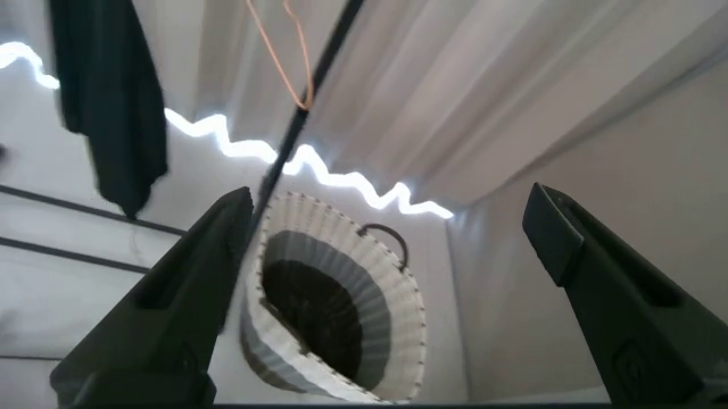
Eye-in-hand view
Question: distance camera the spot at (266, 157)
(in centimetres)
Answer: about 136.6 cm

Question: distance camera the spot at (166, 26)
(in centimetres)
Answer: about 90.2 cm

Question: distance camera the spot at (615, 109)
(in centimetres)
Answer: about 107.5 cm

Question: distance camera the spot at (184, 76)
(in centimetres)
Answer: about 101.6 cm

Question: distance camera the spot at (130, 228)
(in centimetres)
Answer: about 108.0 cm

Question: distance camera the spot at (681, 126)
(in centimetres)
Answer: about 96.6 cm

